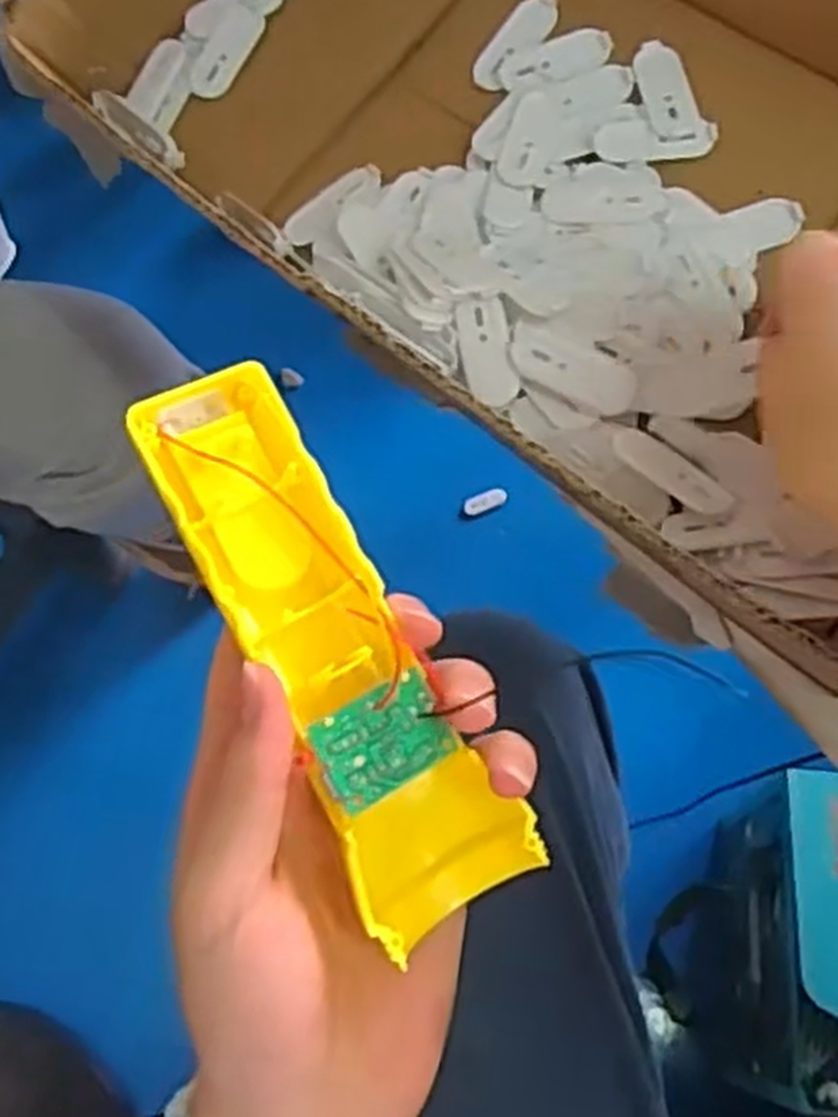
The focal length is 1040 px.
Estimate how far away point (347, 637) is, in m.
0.273
